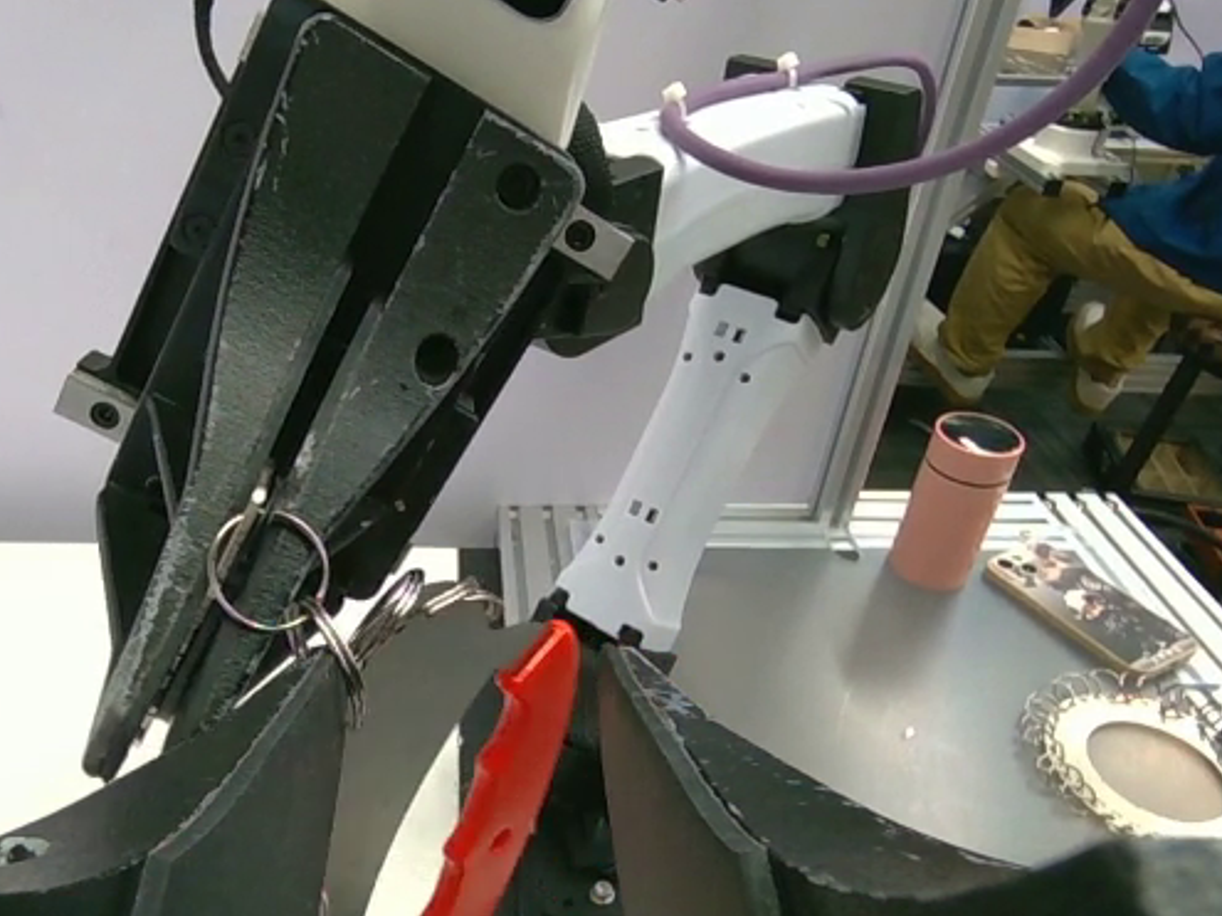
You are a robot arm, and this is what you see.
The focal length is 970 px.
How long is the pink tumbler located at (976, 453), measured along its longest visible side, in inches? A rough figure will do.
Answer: 6 in
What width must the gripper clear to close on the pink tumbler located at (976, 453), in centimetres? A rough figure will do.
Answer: 6 cm
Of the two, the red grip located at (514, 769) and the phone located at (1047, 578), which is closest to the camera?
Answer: the red grip
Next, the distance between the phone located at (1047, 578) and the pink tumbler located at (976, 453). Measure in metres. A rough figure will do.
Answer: 0.15 m
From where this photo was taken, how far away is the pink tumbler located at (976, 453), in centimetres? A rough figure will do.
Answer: 72 cm
